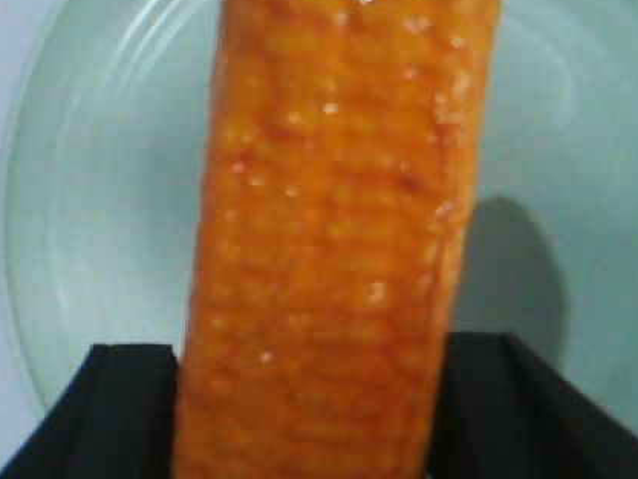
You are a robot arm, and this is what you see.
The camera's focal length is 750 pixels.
Work out whether the point at (398,467) or the point at (22,103) is the more distant one. Answer: The point at (22,103)
Depth estimate for the point at (374,368), please. Answer: 3.7 inches
What's the z-distance of the point at (25,455) from the camera? Answer: 3.5 inches
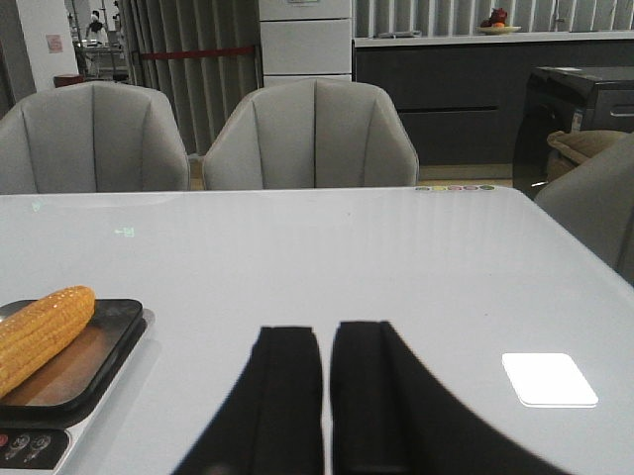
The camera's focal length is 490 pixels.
Work out whether the point at (246,370) or the point at (451,418) is the more distant one. Answer: The point at (246,370)
Depth estimate for the point at (439,413), please. Answer: 3.2 inches
What's the z-distance of the point at (65,350) from the camera? Answer: 15.3 inches
